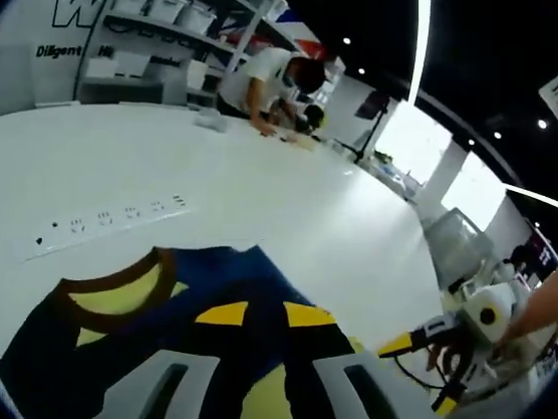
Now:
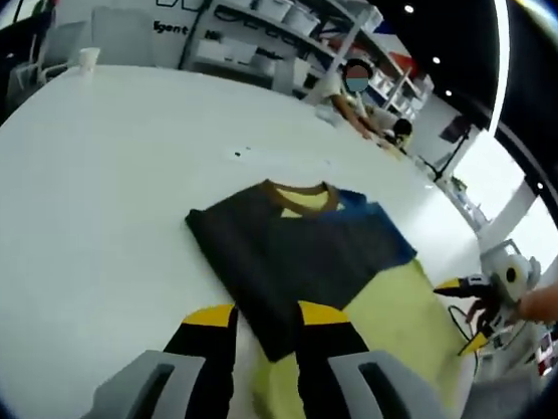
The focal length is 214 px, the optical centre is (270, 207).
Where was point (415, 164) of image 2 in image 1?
[332, 148]
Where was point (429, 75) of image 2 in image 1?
[339, 57]
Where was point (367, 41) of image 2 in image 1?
[271, 32]
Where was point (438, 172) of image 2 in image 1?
[358, 152]
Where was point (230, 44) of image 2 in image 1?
[121, 58]
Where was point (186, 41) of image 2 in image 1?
[79, 62]
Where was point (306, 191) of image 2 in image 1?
[122, 277]
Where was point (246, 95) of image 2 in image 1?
[103, 122]
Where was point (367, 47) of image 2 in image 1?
[272, 38]
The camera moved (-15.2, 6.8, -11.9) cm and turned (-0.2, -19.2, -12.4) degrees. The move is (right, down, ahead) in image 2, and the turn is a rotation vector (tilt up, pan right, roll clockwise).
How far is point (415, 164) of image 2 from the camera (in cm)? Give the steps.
Match in image 1: (332, 148)
Lens distortion: too large to triangulate
Depth by eye: about 155.7 cm
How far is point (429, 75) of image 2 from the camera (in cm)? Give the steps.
Match in image 1: (339, 57)
Lens distortion: too large to triangulate
Depth by eye: about 310.6 cm
